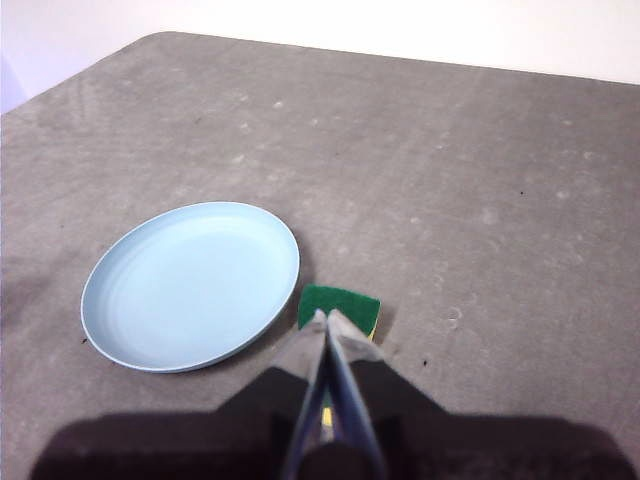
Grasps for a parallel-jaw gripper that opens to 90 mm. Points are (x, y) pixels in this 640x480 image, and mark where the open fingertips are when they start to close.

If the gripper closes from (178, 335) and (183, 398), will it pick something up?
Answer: Yes

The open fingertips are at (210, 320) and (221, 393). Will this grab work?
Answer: Yes

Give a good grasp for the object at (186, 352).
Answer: [[182, 330], [186, 390]]

